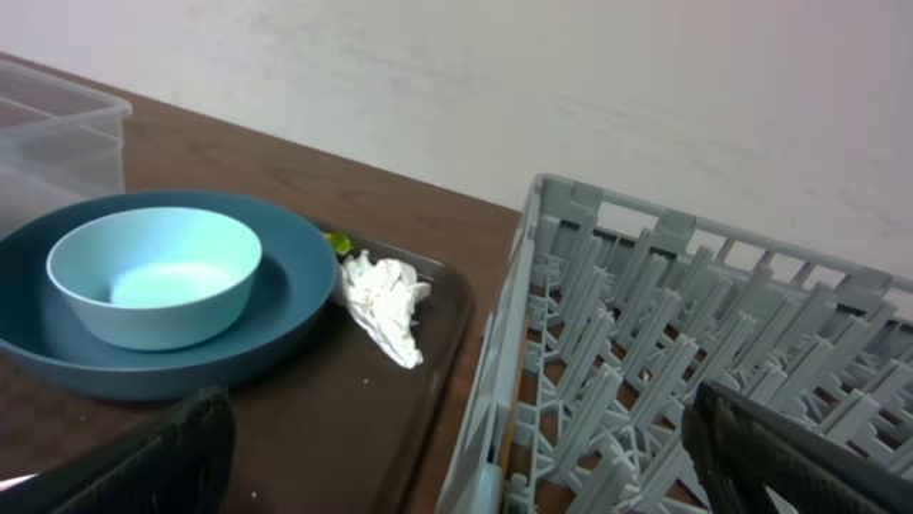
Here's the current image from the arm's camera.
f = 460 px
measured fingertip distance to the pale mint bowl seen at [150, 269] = 333 mm
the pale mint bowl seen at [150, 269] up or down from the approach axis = down
